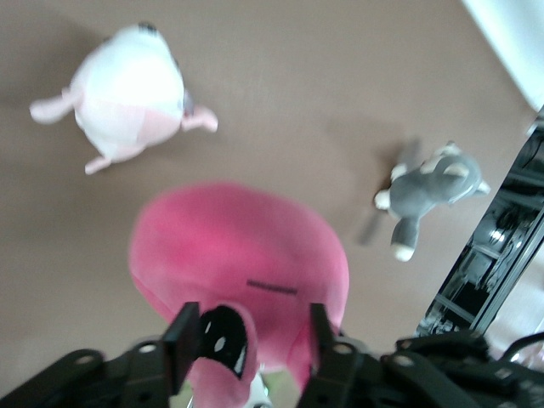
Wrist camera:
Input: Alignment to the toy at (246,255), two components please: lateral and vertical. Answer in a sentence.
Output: Shift it 0.5 cm left and 3.4 cm up.
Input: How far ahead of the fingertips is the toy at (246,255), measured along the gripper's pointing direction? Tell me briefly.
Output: Approx. 2.1 cm.
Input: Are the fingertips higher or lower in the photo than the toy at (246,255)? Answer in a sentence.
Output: In the photo, the fingertips appear lower than the toy at (246,255).
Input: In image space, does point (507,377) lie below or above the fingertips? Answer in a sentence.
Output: Point (507,377) appears below the fingertips in the image.
